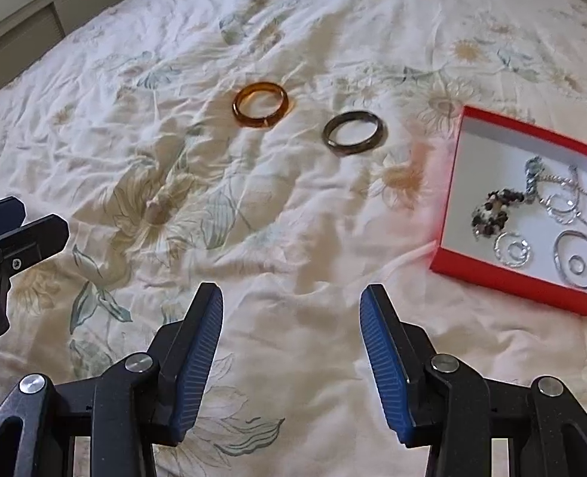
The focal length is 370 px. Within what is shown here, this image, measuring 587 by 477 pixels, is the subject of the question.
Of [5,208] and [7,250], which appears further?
[5,208]

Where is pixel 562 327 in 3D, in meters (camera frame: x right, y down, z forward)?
(0.237, 0.087, 0.258)

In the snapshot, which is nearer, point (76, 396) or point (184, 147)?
point (76, 396)

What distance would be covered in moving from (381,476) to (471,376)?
198mm

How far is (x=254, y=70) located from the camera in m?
0.489

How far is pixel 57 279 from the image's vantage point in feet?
1.004

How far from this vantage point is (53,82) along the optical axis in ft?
2.039

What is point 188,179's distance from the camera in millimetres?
405

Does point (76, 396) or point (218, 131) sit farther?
point (218, 131)

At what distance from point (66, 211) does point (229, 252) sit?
0.704 feet

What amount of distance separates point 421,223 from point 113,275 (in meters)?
0.307

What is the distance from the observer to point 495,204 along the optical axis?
13.07 inches

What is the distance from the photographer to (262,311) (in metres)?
0.295

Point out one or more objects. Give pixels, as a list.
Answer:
- dark brown bangle [353, 133]
- red box [453, 206]
- amber bangle [259, 104]

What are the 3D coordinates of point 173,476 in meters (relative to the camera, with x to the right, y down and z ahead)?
(-0.085, 0.173, 0.216)

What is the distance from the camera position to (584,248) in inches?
11.70

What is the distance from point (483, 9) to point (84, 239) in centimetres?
91.4

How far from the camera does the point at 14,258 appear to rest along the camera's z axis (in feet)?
0.405
